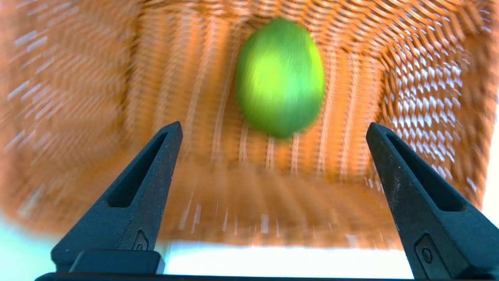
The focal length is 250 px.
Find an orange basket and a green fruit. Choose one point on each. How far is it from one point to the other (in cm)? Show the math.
Orange basket: at (117, 66), depth: about 19.1 cm
Green fruit: at (279, 71), depth: about 17.2 cm
Difference across the image: about 12.1 cm
Depth difference = 19.1 - 17.2 = 1.9 cm
Total distance = sqrt(difference across the image^2 + depth difference^2) = sqrt(12.1^2 + 1.9^2) = 12.2 cm
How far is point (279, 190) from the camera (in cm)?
19.4
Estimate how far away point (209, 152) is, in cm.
21.7
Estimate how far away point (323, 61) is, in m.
0.233
